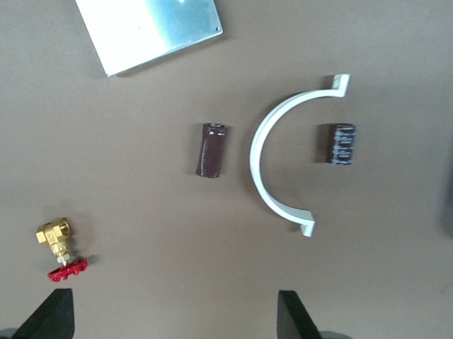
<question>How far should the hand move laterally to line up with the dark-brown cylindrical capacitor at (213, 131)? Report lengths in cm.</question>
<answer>2.9 to the right</answer>
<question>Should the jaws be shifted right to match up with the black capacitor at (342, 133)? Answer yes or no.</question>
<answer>yes</answer>
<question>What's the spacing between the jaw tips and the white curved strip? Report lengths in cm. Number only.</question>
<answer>30.3</answer>
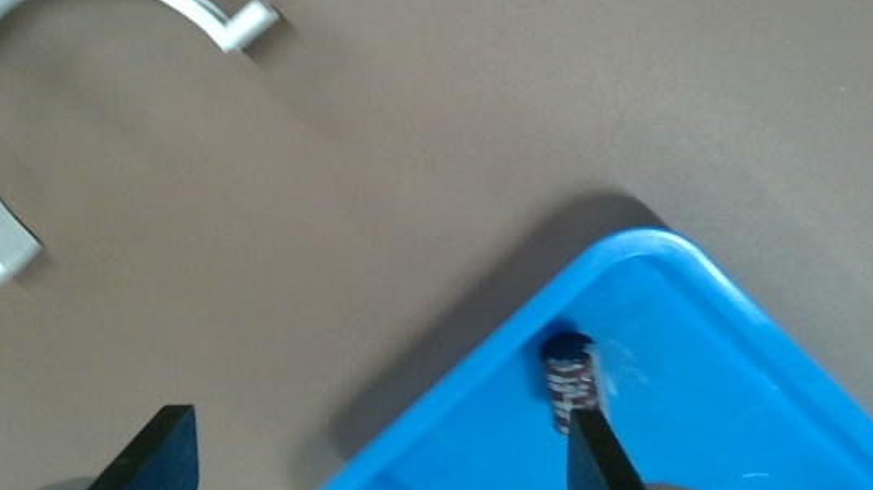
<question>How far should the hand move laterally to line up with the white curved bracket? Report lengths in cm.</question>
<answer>19.2 to the left</answer>
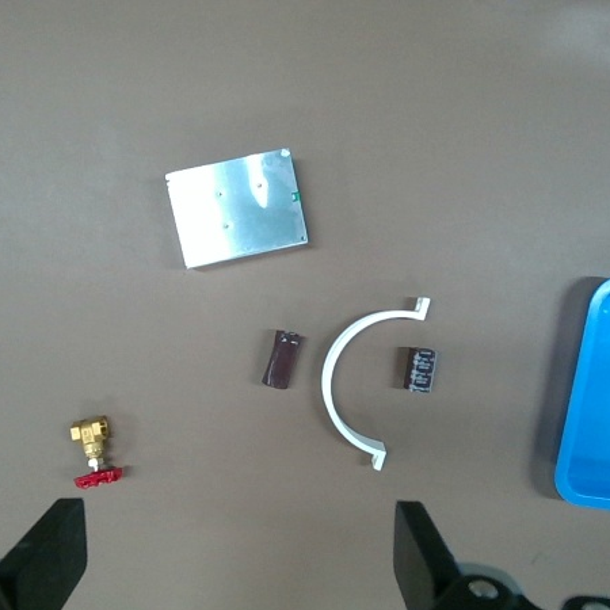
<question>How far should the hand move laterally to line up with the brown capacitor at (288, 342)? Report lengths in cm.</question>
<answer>2.6 to the right</answer>
